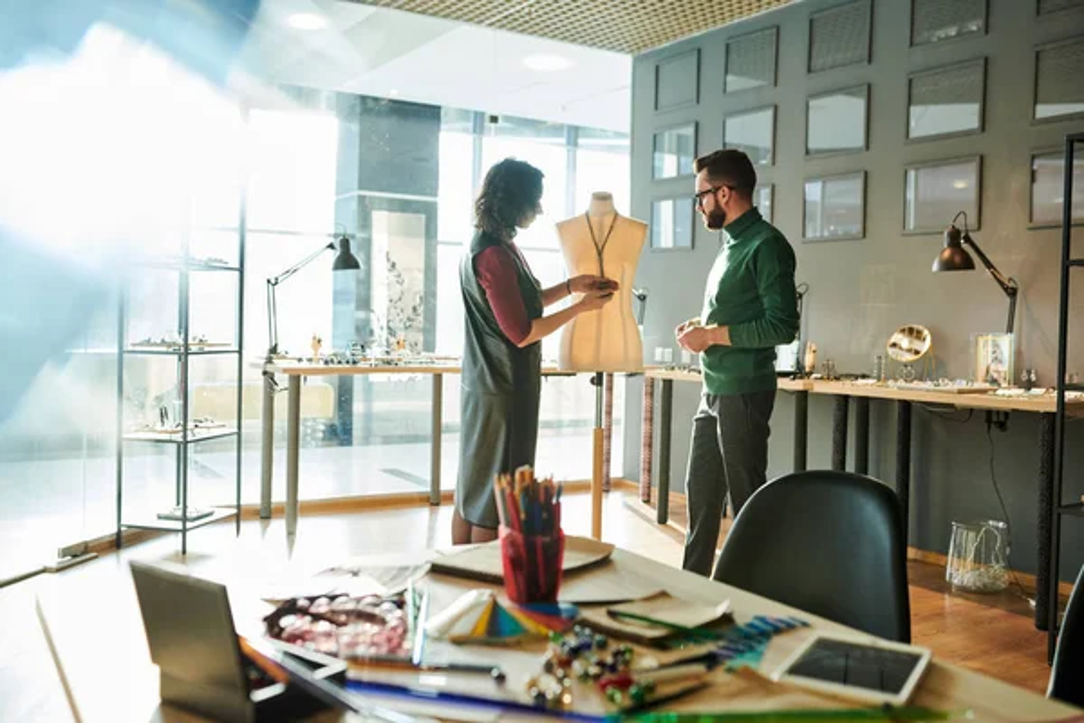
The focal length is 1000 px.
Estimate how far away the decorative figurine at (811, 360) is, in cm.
520.3
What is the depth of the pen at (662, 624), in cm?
124.2
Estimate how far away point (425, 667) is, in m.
1.095
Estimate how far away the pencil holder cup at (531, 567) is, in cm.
133.8
